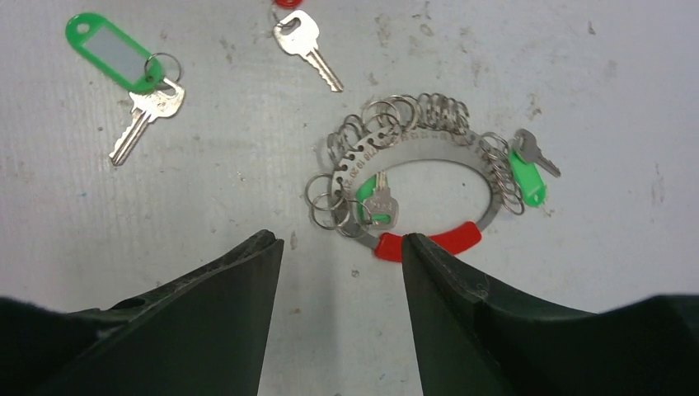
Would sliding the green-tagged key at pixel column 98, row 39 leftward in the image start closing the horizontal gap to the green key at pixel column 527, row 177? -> no
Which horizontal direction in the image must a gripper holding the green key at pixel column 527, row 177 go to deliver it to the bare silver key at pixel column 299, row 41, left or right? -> left
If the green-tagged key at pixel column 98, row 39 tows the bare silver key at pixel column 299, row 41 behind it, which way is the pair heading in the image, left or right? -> left
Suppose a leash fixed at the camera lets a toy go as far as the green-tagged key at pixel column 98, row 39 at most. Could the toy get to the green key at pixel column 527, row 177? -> no
